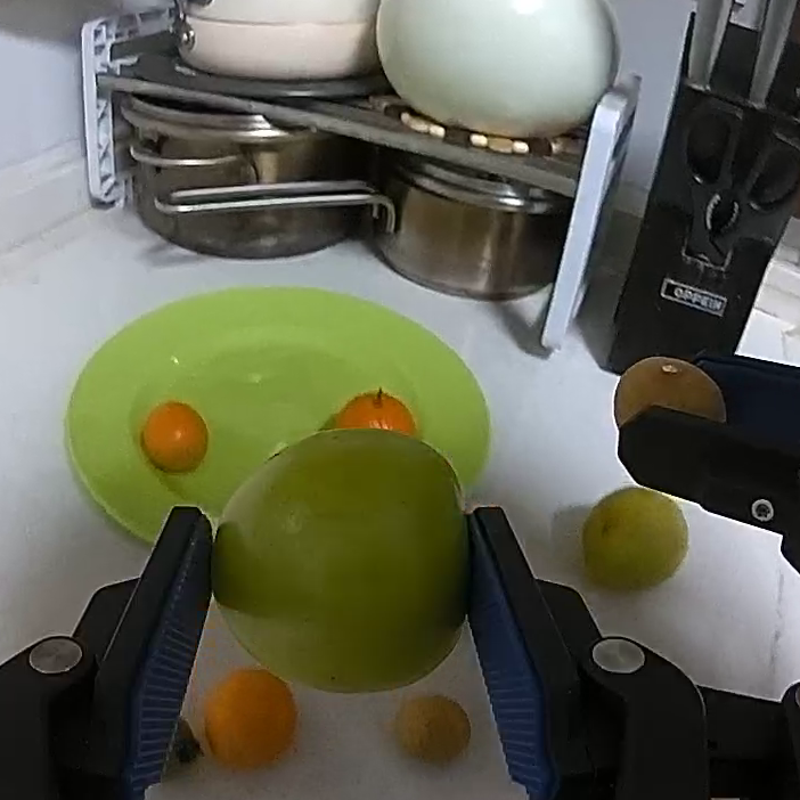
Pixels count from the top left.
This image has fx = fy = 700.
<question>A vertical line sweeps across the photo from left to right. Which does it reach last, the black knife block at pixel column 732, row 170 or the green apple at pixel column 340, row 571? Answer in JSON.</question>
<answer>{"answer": "the black knife block"}</answer>
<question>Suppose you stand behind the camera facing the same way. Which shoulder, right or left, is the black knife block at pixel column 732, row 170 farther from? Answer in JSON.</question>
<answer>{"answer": "left"}</answer>
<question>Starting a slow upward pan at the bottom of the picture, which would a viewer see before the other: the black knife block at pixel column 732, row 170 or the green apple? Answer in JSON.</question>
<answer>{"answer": "the green apple"}</answer>
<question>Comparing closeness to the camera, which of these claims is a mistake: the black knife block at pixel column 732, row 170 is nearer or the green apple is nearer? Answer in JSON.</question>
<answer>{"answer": "the black knife block is nearer"}</answer>
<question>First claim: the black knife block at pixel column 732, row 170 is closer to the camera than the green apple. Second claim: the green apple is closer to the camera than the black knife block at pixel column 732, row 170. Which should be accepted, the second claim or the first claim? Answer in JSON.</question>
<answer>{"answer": "the second claim"}</answer>
